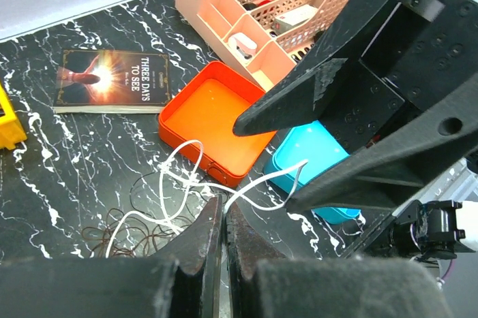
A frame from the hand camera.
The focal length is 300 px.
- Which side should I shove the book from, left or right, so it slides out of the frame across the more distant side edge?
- Left
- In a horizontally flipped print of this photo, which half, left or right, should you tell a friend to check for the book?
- Right
